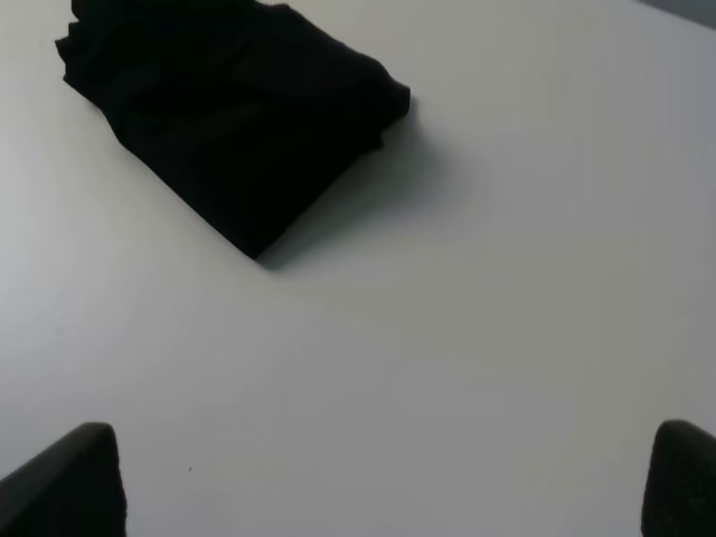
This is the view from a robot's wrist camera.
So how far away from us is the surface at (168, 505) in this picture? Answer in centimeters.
Approximately 37 centimeters.

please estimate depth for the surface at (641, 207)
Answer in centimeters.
Its depth is about 47 centimeters.

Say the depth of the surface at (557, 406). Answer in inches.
Estimated at 16 inches.

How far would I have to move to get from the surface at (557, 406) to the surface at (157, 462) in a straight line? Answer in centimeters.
~23 centimeters

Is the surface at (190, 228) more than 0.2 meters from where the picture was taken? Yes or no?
yes

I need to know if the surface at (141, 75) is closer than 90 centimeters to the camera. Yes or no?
yes

